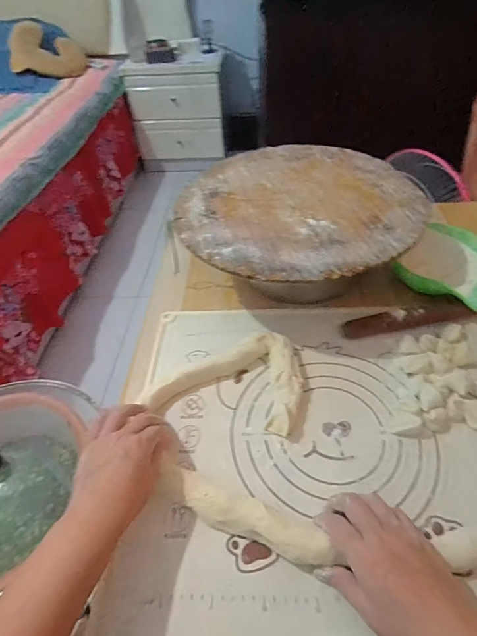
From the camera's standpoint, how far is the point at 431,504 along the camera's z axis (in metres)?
0.385

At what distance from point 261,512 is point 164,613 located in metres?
0.123

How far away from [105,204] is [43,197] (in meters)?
0.363

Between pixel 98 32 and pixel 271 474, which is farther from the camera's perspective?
pixel 98 32

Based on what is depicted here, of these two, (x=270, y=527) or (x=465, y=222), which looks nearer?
(x=270, y=527)

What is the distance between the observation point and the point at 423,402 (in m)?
0.436

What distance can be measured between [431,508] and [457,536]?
0.031m

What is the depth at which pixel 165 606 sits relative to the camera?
343 mm

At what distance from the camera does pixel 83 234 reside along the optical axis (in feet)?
4.456

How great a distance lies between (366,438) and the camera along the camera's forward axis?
1.420 feet

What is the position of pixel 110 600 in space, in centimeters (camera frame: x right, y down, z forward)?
(-12.0, 26.4, 34.9)

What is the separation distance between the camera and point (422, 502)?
1.260 ft

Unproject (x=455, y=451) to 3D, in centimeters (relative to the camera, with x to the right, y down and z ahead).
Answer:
(24.3, 15.0, 41.8)

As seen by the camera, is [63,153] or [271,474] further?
[63,153]

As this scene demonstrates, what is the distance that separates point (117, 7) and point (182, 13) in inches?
13.37

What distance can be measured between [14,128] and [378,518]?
1497mm

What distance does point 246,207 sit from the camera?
0.552 meters

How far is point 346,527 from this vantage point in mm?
333

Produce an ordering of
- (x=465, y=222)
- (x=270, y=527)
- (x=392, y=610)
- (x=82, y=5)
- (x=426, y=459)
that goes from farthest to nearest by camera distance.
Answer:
1. (x=82, y=5)
2. (x=465, y=222)
3. (x=426, y=459)
4. (x=270, y=527)
5. (x=392, y=610)

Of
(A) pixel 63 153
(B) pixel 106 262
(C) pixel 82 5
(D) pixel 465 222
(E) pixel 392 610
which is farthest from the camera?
(C) pixel 82 5

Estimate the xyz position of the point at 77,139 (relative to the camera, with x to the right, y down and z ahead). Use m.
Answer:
(-0.578, -0.639, 1.338)

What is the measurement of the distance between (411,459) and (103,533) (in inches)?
12.74

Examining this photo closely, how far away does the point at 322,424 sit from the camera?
45.0 centimetres
